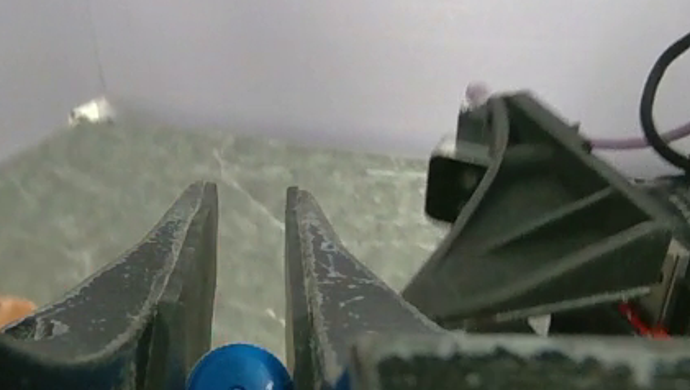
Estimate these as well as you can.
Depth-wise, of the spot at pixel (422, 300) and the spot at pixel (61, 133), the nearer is the spot at pixel (422, 300).
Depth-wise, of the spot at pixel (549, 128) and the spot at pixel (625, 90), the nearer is the spot at pixel (549, 128).
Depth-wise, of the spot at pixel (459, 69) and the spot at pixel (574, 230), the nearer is the spot at pixel (574, 230).
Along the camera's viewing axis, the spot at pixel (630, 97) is 0.719 meters out.
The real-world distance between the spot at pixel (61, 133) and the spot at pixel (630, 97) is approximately 0.644 meters.
